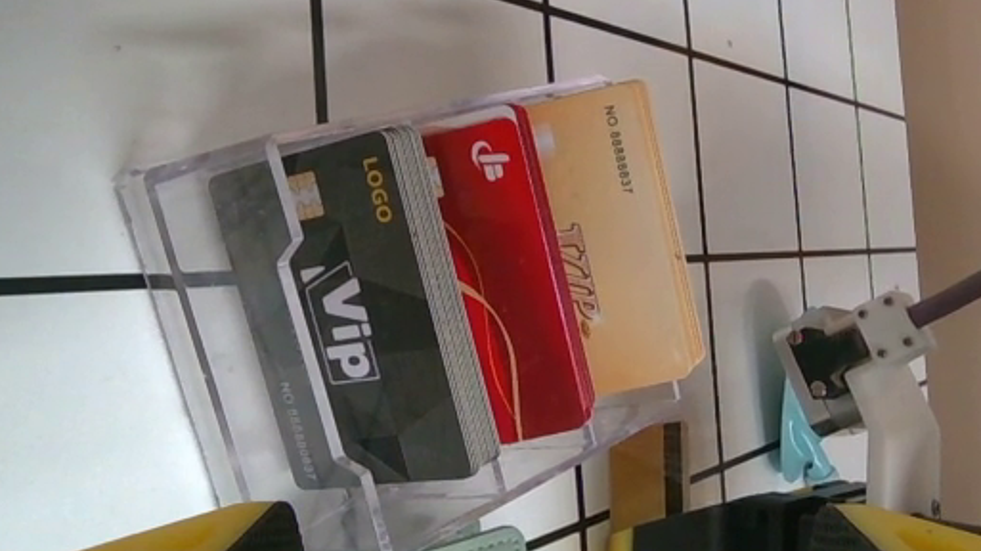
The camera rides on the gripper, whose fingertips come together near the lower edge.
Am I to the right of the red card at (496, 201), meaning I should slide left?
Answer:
yes
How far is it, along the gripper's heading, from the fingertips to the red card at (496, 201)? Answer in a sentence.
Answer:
The fingertips would draw level with the red card at (496, 201) after a forward move of 11.4cm.
